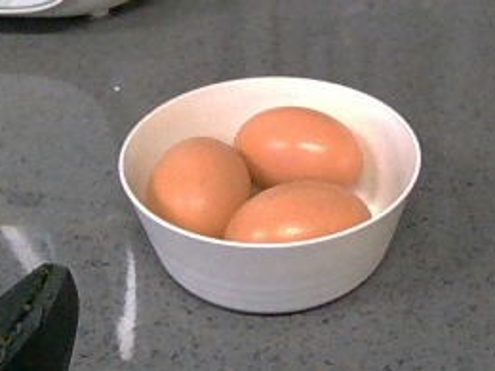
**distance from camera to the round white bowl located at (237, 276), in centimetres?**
Roughly 27.1 cm from the viewpoint.

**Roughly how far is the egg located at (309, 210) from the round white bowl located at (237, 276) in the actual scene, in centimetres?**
Straight line: 3.5 cm.

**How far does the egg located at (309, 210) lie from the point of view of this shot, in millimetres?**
It's about 277 mm away.

